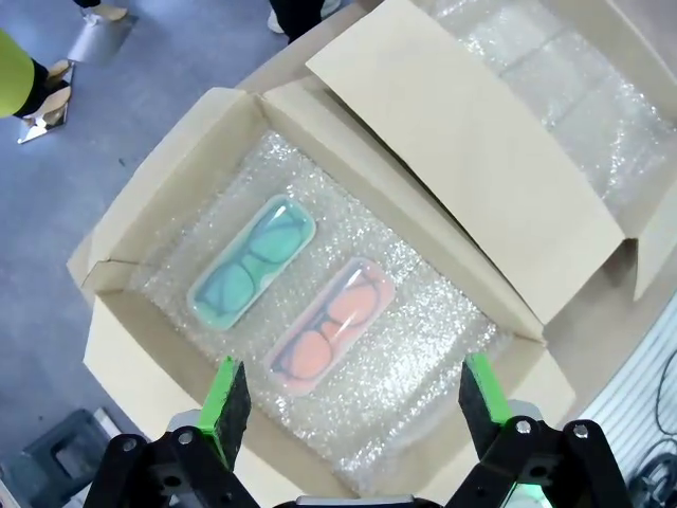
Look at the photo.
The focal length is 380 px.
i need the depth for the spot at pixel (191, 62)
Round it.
About 127 centimetres
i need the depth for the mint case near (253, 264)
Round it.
About 42 centimetres
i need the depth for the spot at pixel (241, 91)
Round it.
About 35 centimetres
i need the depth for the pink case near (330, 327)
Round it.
About 41 centimetres
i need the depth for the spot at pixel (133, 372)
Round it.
About 33 centimetres
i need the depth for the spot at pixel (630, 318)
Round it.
About 40 centimetres
